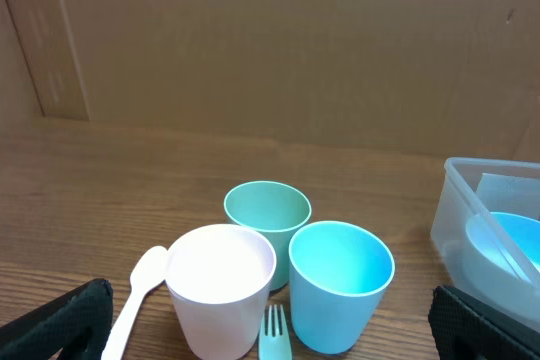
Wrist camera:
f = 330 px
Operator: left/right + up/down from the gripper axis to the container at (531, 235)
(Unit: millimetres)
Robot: 270 millimetres to the right, 128 millimetres down
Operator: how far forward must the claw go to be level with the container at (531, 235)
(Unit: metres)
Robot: about 0.208 metres
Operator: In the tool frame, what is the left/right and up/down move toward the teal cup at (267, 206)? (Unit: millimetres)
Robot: 6 millimetres to the left, 92 millimetres down
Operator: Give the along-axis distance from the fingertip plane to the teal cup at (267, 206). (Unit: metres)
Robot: about 0.208 metres
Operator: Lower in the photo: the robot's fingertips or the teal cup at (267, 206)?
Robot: the robot's fingertips
